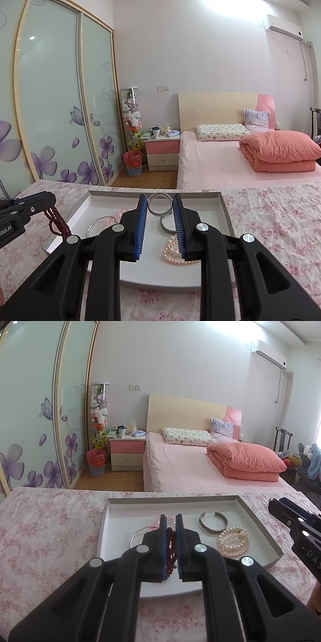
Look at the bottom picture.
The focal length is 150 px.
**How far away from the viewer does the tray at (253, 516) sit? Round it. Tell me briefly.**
Depth: 1 foot.

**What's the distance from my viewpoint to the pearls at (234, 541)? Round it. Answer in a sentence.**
I'd say 1 foot.

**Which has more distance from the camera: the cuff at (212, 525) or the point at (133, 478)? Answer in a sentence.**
The point at (133, 478) is further away.

